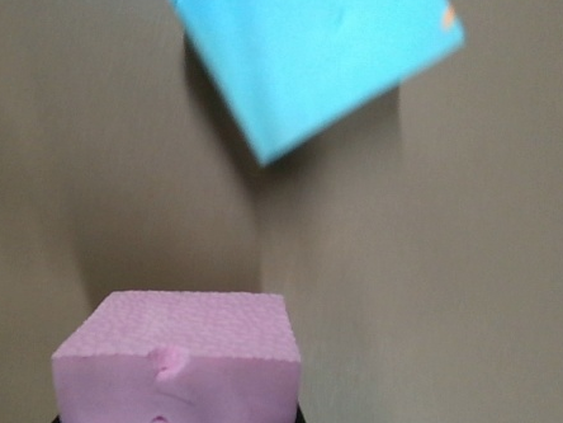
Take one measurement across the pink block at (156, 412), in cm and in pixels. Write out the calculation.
True span ~ 5.6 cm
Opposite edges: (60, 412), (294, 412)
Apparent span = 294 - 60 = 234 px
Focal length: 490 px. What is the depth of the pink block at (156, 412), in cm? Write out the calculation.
Distance = focal length * true span / apparent span = 490 * 5.6 / 234 = 11.7 cm
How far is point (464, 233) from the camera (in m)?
0.192
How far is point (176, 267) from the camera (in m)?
0.200
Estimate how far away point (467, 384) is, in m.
0.201
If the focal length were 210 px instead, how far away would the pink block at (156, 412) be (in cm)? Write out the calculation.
Distance = focal length * true span / apparent span = 210 * 5.6 / 234 = 5.0 cm
